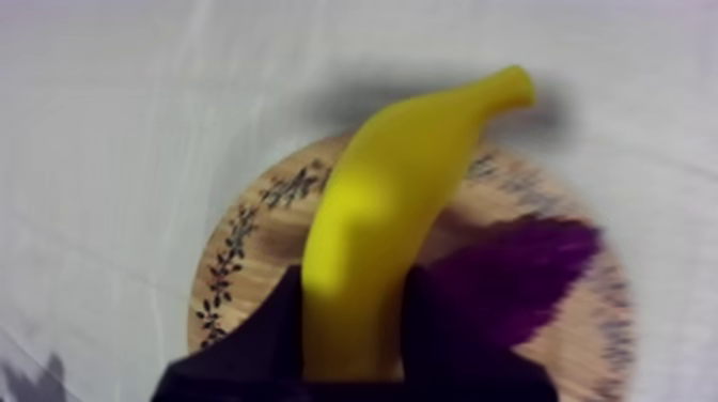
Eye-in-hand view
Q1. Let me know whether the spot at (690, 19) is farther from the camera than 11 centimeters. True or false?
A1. True.

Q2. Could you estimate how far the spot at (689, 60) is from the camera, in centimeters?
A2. Approximately 21.0 centimeters.

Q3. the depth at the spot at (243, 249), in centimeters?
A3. Approximately 27.1 centimeters.

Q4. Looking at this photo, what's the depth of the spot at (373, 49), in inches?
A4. Approximately 10.1 inches.

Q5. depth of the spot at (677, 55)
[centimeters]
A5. Approximately 21.2 centimeters.

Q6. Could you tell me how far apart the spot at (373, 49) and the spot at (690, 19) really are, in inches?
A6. Approximately 9.1 inches.

